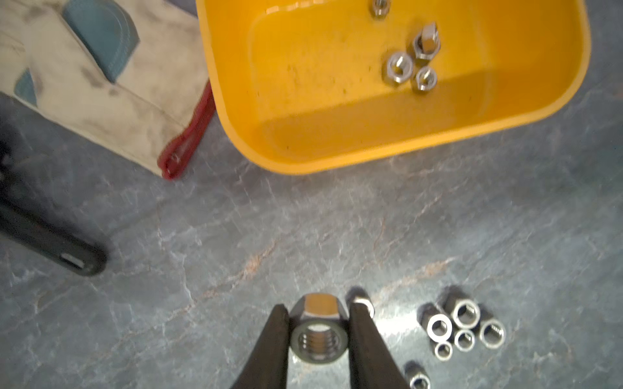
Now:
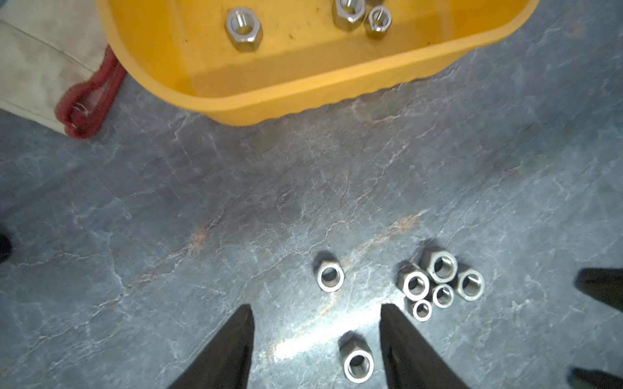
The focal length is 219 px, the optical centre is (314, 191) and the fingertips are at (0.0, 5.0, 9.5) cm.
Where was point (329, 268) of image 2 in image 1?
[361, 303]
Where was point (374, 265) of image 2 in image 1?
[401, 304]
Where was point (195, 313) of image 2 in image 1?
[245, 327]
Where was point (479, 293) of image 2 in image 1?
[500, 342]
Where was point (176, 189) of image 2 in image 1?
[237, 223]
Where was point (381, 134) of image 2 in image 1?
[415, 186]
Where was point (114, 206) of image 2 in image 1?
[189, 234]
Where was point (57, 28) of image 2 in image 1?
[160, 92]
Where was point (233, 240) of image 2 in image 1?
[280, 269]
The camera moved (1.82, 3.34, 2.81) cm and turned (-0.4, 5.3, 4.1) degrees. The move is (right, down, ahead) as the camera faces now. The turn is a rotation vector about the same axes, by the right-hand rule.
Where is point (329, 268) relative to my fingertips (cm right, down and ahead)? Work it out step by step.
Same point in image 1: (361, 303)
Lens distortion: small, but non-square pixels can throw off triangulation
Depth by eye ≈ 17.5 cm
Right of the camera ≈ 1.2 cm
Down from the camera ≈ 5.8 cm
Offset = (right, down, depth) − fingertips = (1.2, 5.8, 17.5) − (0.0, 5.0, 9.5) = (1.2, 0.8, 8.0) cm
Is that point where the fingertips would close? no
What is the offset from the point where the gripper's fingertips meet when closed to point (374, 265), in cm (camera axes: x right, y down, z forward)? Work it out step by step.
Same point in image 1: (401, 304)
Lens distortion: small, but non-square pixels can throw off triangulation
Depth by eye ≈ 18.2 cm
Right of the camera ≈ 5.0 cm
Down from the camera ≈ 5.8 cm
Offset = (right, down, depth) − fingertips = (5.0, 5.8, 18.2) − (0.0, 5.0, 9.5) = (5.0, 0.8, 8.7) cm
Is that point where the fingertips would close? no
